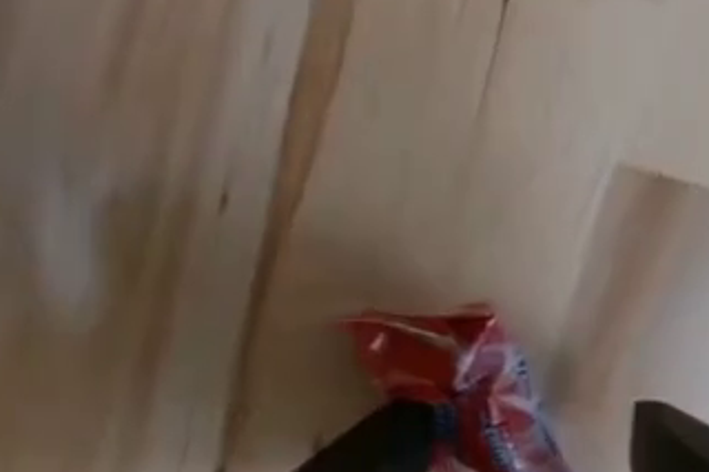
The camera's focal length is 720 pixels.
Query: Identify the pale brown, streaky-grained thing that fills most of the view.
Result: It is a wooden surface.
Query: Find the left/right offset of the small red wrapped sweet at [490, 470] relative to the tips of the gripper. In centimeters, please.
Result: About 0.6 cm left, I think.
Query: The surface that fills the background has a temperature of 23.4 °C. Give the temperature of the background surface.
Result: 23.4 °C
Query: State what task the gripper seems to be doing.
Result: The gripper seems to be picking up or putting down a small red wrapped item.
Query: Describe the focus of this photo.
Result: Soft and blurry
Query: camera to the small red wrapped sweet at [490, 470] distance pls
In centimeters, please.
Result: Close to 10.3 cm.
